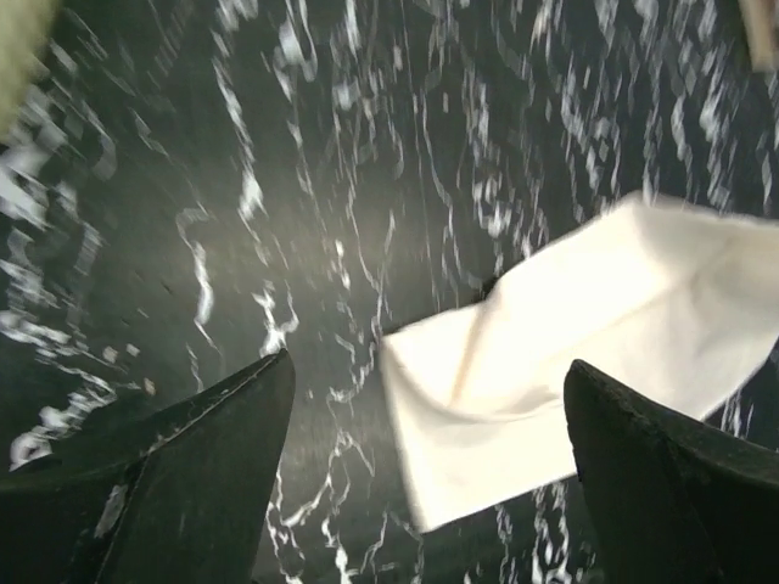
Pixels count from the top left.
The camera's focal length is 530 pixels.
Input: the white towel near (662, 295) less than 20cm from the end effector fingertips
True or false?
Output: False.
